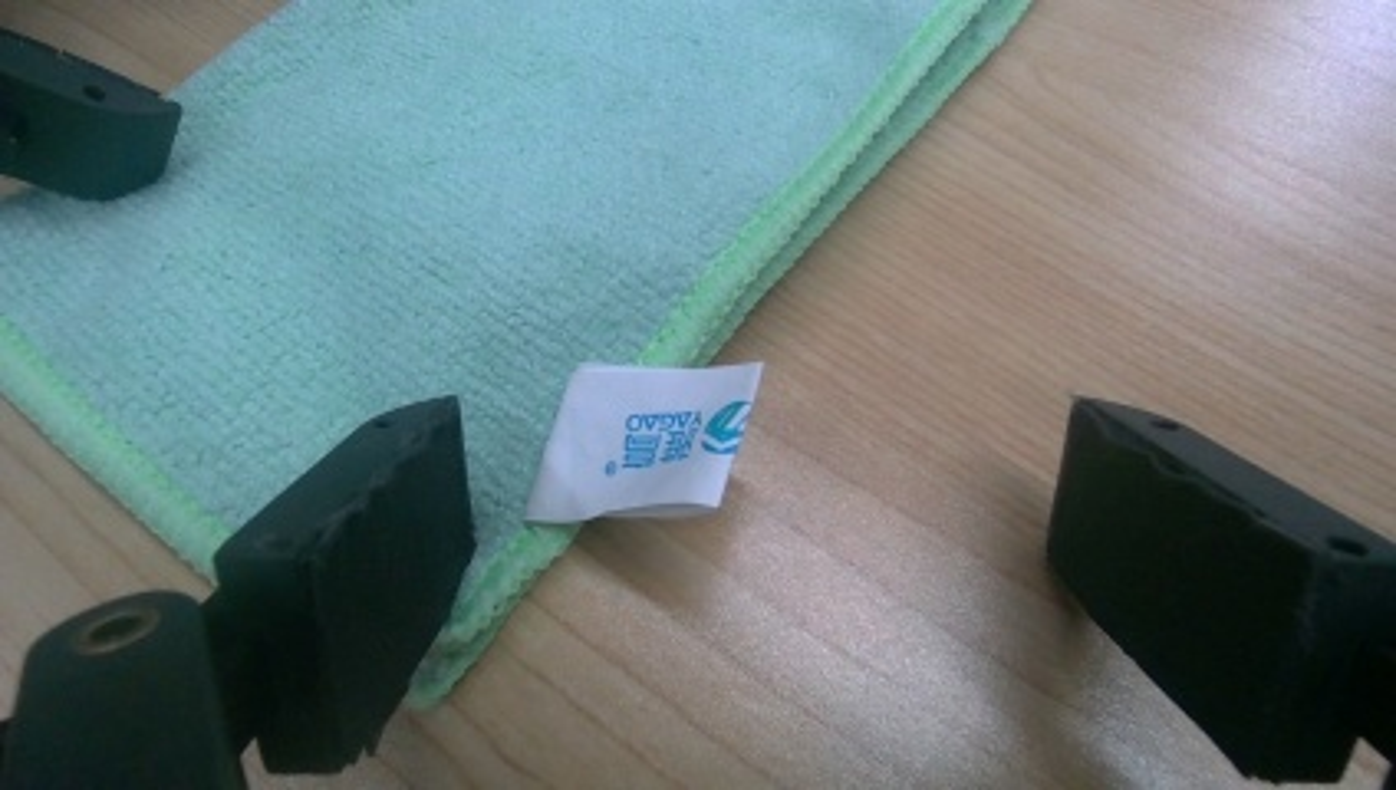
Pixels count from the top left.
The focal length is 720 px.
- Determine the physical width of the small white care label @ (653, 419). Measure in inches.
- Probably around 1.0 inches.
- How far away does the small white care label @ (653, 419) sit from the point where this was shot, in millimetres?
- About 90 millimetres from the camera.
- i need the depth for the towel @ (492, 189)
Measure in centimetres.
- Maybe 12.5 centimetres.
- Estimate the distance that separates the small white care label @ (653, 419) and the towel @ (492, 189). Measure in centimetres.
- Somewhere around 6.1 centimetres.
